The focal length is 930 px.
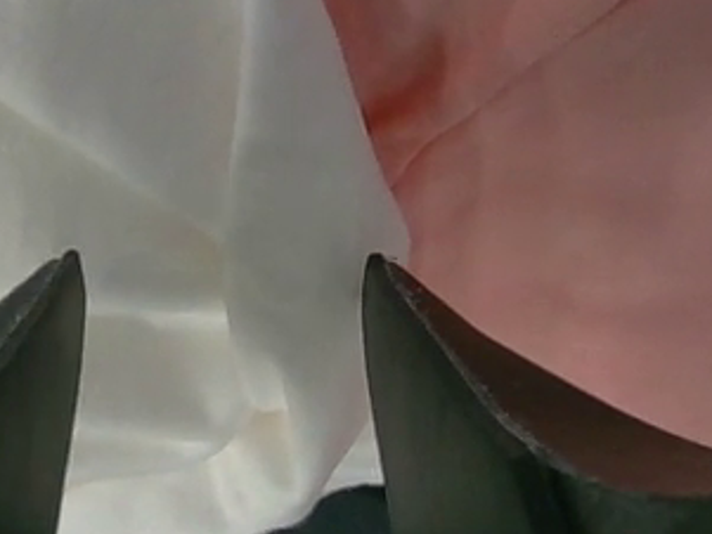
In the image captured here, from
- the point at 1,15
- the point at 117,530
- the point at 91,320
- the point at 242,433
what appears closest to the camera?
the point at 1,15

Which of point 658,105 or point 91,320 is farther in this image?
point 91,320

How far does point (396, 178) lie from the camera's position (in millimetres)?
164

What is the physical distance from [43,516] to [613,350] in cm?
9.8

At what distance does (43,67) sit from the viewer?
0.420 ft

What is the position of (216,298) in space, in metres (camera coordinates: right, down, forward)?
(-0.024, 0.005, 0.161)

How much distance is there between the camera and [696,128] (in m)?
0.141

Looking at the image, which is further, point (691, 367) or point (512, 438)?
point (691, 367)

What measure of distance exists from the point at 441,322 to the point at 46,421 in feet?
0.165

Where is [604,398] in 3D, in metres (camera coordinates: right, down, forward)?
(0.042, 0.022, 0.171)

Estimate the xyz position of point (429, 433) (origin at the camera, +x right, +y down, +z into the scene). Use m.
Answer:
(0.007, 0.017, 0.102)

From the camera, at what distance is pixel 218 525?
20.3 centimetres

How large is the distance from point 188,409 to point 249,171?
60 mm

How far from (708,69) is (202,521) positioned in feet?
0.444

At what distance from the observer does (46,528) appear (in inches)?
4.50

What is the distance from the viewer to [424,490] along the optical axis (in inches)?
4.12

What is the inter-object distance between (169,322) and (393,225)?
4.6 centimetres

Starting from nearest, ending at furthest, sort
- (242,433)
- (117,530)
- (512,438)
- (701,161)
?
(512,438) → (701,161) → (242,433) → (117,530)

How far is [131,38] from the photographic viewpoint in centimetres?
13.1

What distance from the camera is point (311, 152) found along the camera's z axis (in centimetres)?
13.8

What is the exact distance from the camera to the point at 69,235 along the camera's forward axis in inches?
5.92

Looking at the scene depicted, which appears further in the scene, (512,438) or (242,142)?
(242,142)

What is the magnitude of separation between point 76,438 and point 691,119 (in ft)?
0.406
